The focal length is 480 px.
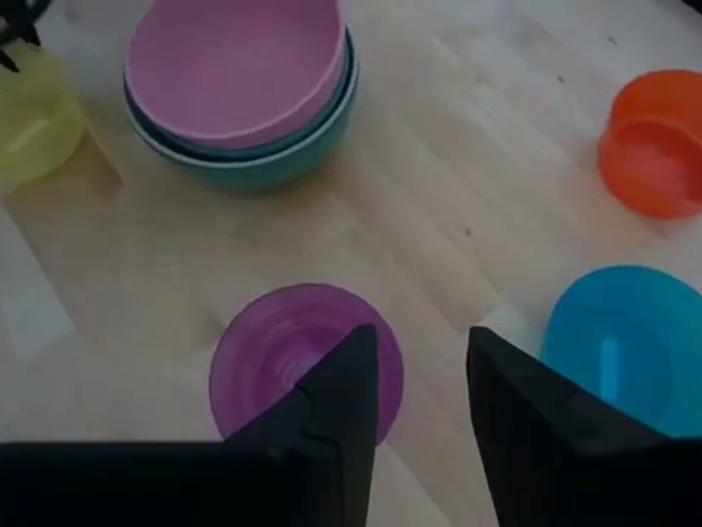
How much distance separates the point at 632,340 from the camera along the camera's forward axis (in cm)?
32.4

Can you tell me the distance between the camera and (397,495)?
310 millimetres

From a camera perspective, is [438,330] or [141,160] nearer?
[438,330]

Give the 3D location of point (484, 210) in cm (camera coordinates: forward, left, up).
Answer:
(37.7, -10.8, 4.3)

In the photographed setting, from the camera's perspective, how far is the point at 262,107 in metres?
0.340

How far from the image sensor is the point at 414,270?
1.191 ft

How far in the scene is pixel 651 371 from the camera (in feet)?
1.049

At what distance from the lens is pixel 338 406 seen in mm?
68

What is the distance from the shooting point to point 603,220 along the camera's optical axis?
370 millimetres

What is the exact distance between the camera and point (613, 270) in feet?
1.048

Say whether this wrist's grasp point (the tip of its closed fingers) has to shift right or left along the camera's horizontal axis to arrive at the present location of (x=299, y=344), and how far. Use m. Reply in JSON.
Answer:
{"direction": "left", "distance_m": 0.052}

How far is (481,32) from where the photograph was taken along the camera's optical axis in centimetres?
44.0

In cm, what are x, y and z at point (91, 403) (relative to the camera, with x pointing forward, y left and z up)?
(34.3, 18.5, -10.0)

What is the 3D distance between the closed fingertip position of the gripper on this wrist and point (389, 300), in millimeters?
248

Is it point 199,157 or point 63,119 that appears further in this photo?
point 63,119

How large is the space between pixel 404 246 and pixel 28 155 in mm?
334

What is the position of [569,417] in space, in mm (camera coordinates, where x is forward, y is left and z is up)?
(63, -30, -21)

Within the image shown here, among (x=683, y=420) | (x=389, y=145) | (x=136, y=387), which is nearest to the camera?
(x=683, y=420)

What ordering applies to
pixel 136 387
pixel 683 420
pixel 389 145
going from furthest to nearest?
pixel 389 145 → pixel 136 387 → pixel 683 420

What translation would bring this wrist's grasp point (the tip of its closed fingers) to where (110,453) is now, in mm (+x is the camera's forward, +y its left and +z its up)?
(-73, 33, 5)

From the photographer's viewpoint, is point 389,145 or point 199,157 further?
point 389,145

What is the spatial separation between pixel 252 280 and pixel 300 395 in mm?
305

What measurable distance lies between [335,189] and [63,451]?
36.2 cm

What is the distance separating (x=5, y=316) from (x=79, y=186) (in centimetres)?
11.7

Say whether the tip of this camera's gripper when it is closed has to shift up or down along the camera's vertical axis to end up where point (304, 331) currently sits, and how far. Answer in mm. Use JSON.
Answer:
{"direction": "down", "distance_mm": 30}

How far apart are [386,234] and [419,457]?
0.164 meters

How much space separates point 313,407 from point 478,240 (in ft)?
1.054
